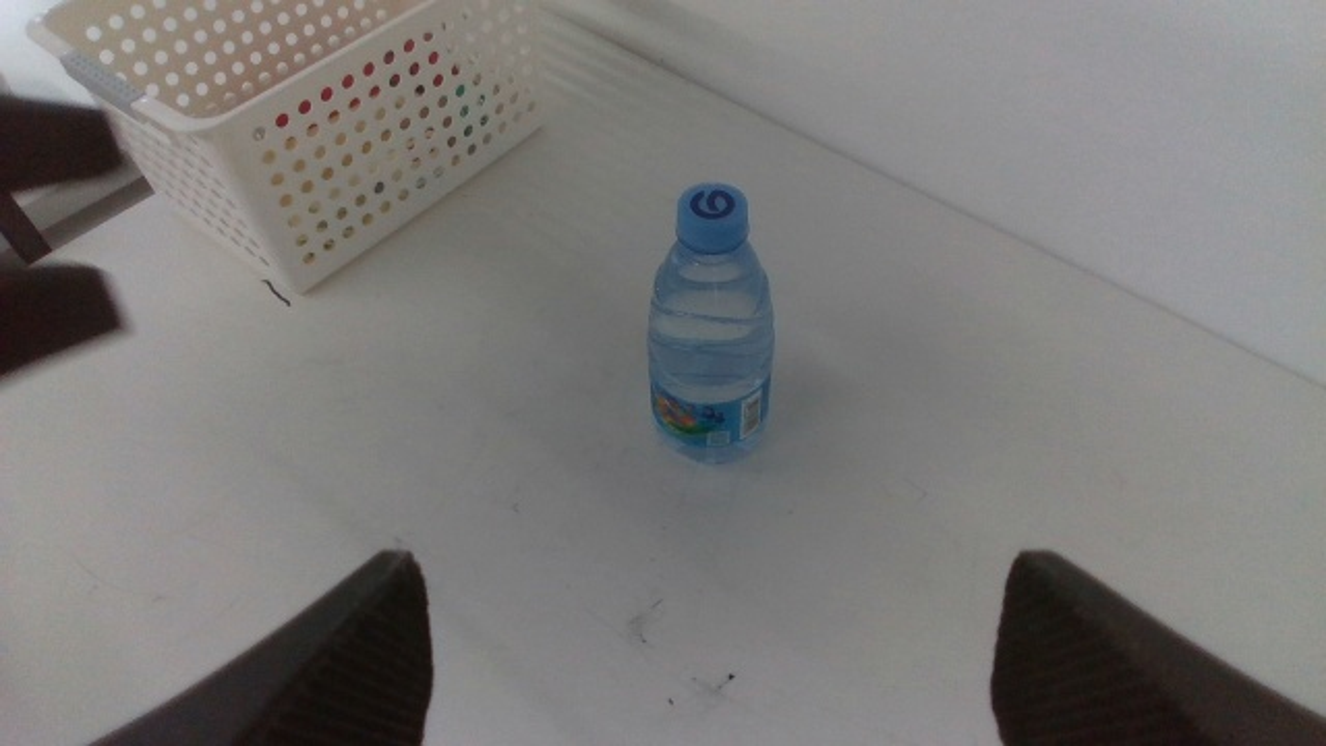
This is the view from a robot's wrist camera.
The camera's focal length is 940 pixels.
Up or down: where is the bottle located at (711, 330) in the image relative to the dustbin located at (311, 127)?
A) down
B) up
A
Where the dustbin located at (311, 127) is the reference, is the bottle located at (711, 330) right or left of it in the photo?
A) right
B) left
A
is the bottle located at (711, 330) less than 10 cm across
A) No
B) Yes
B
